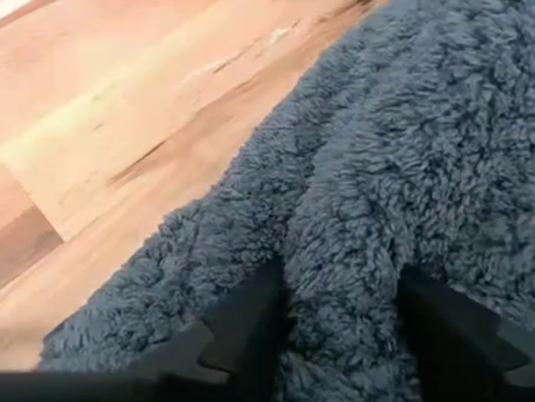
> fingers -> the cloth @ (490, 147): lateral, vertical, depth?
3.8 centimetres right, then 3.3 centimetres up, then 1.3 centimetres forward
